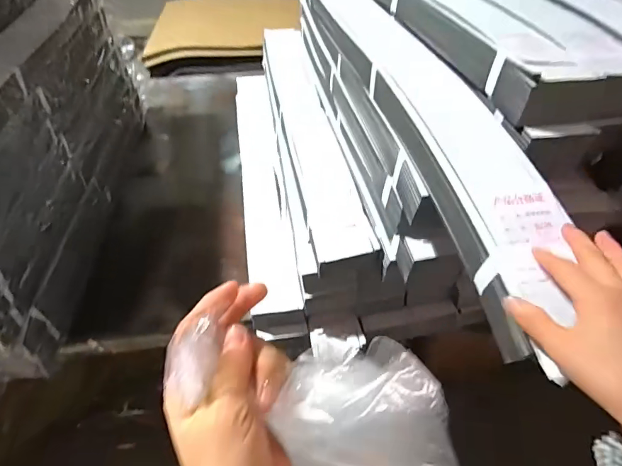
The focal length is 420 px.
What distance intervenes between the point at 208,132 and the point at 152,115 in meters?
0.206

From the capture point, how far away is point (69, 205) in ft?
3.104

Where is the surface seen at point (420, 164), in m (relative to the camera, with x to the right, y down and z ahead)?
(0.140, -0.088, 0.538)

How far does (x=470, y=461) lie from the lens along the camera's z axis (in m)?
1.389

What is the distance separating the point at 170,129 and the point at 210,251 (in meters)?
0.632

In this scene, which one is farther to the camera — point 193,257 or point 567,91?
point 193,257

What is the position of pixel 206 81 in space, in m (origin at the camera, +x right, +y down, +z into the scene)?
(-0.434, -0.631, 1.742)

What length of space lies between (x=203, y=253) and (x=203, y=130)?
2.008 feet

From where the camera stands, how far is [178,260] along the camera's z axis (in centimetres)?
118.8

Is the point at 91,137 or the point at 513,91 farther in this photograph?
the point at 91,137

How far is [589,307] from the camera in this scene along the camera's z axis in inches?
12.56

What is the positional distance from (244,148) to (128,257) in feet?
1.450

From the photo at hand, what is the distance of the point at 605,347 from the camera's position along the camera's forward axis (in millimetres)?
304

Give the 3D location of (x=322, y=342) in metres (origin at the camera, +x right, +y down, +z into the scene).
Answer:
(0.023, 0.212, 0.814)

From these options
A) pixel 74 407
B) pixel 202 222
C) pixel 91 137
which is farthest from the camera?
pixel 74 407

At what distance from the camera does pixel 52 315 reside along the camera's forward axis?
0.863m

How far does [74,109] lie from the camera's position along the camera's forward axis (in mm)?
990

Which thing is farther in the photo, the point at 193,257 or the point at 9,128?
the point at 193,257

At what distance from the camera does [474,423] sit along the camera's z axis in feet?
4.632

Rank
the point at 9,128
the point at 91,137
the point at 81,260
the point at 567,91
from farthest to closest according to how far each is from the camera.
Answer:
the point at 91,137 > the point at 81,260 > the point at 9,128 > the point at 567,91

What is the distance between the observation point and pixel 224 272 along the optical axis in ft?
3.354

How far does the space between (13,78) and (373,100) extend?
2.141 ft

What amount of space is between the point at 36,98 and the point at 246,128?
0.584 m
